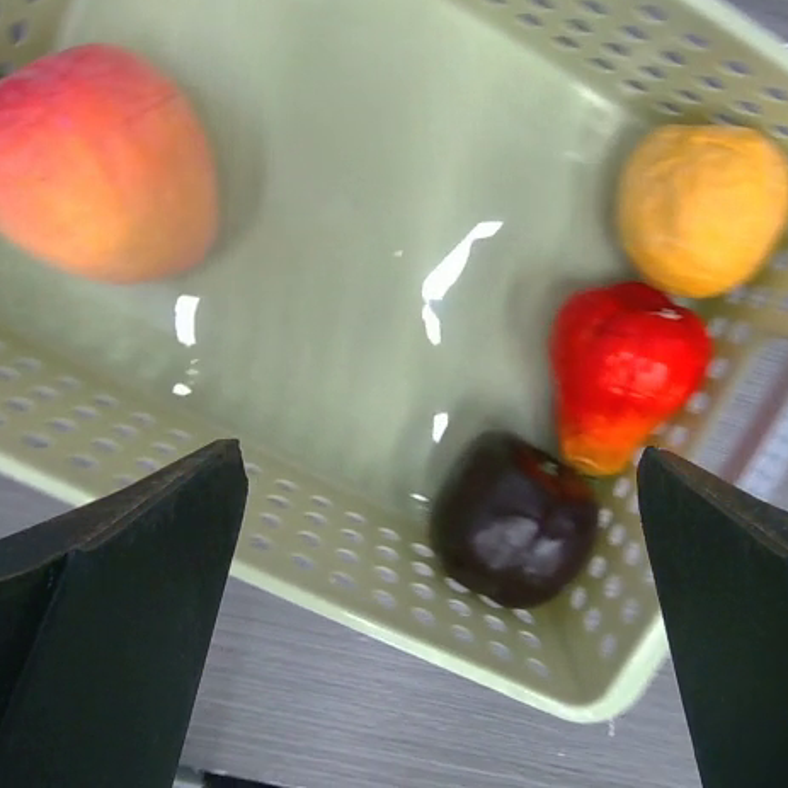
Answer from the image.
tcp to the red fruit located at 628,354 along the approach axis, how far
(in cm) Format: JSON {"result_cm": 6.9}
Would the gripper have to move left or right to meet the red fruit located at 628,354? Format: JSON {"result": "right"}
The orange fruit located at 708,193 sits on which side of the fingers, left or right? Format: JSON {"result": "right"}
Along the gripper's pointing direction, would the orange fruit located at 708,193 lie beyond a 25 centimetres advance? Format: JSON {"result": false}
